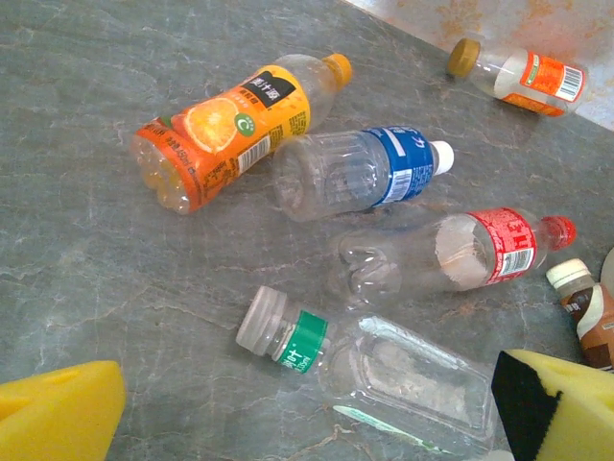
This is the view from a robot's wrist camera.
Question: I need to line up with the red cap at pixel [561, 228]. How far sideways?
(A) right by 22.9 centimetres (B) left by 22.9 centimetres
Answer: A

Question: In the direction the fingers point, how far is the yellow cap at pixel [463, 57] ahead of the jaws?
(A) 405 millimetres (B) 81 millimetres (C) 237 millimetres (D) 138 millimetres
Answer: A

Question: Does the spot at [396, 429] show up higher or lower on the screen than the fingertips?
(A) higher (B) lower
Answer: B

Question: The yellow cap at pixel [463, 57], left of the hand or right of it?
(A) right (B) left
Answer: A

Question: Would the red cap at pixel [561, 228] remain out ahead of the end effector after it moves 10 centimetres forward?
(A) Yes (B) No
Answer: A

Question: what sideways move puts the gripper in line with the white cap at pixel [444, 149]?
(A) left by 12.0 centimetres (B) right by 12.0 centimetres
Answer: B

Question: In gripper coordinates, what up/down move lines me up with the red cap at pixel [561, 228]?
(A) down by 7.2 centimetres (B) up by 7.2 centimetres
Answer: A

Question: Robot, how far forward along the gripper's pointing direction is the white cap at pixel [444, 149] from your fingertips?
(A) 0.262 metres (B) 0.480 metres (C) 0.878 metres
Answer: A

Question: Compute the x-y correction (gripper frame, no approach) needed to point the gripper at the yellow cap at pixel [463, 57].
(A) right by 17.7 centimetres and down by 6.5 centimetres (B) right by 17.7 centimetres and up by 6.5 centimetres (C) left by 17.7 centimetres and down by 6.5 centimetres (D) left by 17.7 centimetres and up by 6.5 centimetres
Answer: B

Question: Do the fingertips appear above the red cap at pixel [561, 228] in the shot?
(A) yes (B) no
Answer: B

